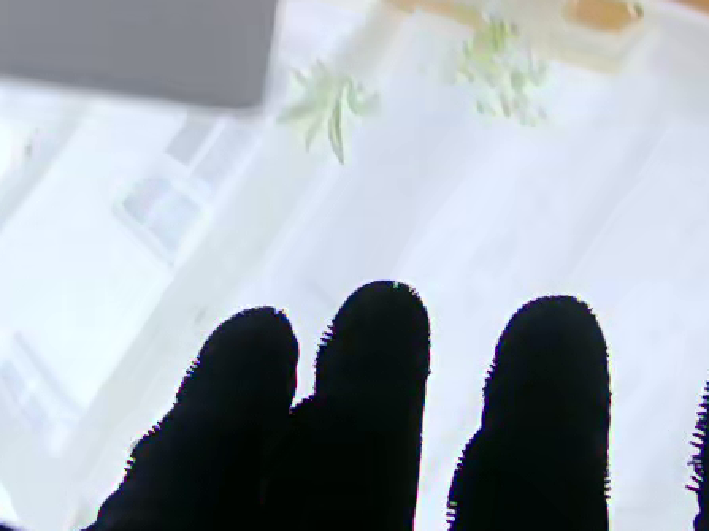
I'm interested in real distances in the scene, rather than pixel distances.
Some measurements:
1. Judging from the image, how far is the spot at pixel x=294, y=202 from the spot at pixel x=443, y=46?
127 mm
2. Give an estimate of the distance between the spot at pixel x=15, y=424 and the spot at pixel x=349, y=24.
347 mm
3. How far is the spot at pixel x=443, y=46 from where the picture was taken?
502 mm
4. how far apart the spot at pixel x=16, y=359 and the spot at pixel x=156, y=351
133 mm
